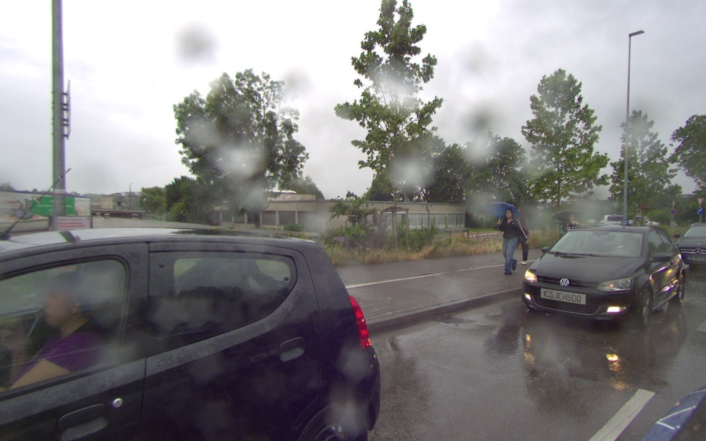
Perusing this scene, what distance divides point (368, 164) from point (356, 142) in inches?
68.5

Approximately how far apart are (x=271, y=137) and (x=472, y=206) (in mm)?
35314

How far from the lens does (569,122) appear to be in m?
21.0

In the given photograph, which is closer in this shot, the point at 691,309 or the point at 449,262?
the point at 691,309

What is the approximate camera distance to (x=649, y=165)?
92.6 feet

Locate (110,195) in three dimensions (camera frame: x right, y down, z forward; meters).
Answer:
(-34.66, -3.45, 57.16)

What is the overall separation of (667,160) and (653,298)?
29191 millimetres

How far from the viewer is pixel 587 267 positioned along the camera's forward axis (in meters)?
6.06

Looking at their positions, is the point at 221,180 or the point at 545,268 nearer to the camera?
the point at 545,268

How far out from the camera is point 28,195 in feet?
146

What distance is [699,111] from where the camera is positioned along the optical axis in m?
49.0

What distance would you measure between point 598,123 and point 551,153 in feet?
8.63

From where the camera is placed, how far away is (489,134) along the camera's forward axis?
223 ft

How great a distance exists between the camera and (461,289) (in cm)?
797

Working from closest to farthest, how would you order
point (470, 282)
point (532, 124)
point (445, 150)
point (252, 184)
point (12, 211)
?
point (470, 282) → point (532, 124) → point (252, 184) → point (12, 211) → point (445, 150)

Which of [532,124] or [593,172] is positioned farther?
[532,124]

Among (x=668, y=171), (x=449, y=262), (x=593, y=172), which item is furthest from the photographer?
(x=668, y=171)

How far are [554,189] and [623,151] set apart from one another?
12522 millimetres

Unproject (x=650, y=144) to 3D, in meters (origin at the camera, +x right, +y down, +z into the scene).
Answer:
(21.09, -5.22, 29.21)

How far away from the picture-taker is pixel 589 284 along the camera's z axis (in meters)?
5.69

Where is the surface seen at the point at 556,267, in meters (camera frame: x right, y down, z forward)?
(2.99, 0.66, 6.02)

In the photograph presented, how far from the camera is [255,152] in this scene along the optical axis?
3499cm

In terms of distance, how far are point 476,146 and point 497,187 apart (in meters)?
7.58
